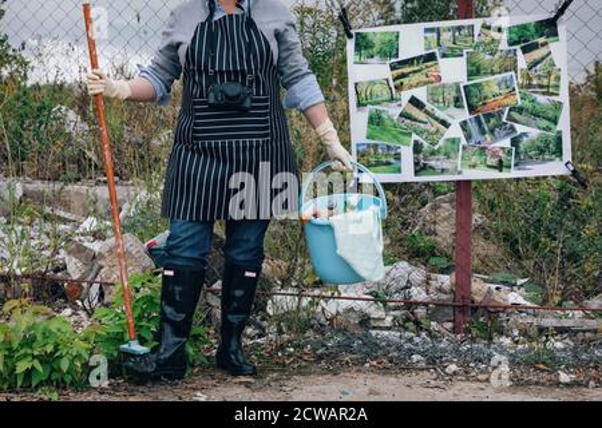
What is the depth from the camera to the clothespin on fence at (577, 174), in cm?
493.4
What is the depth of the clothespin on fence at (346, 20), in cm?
503.5
